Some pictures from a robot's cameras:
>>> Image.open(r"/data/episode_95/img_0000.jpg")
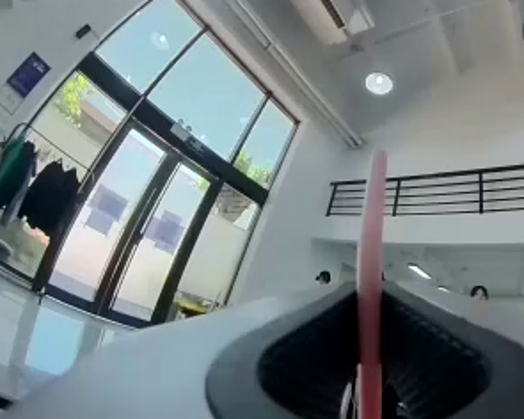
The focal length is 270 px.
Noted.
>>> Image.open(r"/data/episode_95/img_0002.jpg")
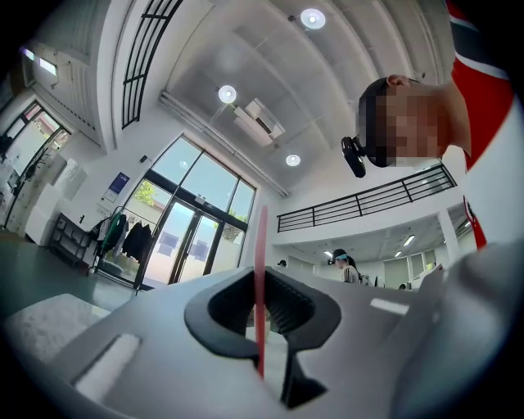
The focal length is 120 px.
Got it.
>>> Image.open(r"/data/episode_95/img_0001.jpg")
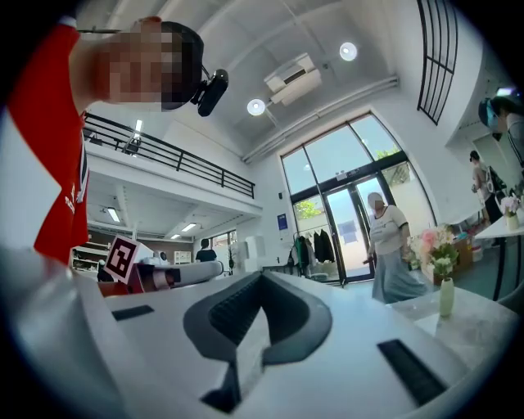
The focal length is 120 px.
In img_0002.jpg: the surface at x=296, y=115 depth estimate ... 3.7 m.
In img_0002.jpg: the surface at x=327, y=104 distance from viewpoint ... 3.2 m.
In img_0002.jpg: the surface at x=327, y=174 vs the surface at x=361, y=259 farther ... The surface at x=361, y=259.
